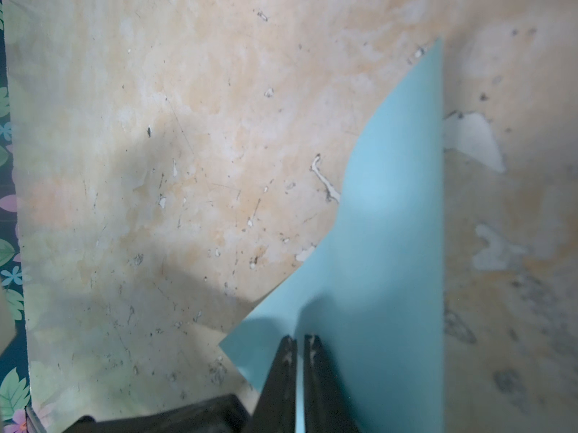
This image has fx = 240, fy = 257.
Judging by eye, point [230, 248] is 11 cm from the camera.
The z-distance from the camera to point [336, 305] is 8 cm.
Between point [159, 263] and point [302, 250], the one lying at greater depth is point [159, 263].
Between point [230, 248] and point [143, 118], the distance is 11 cm.
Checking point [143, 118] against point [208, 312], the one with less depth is point [208, 312].
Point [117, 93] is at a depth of 18 cm.
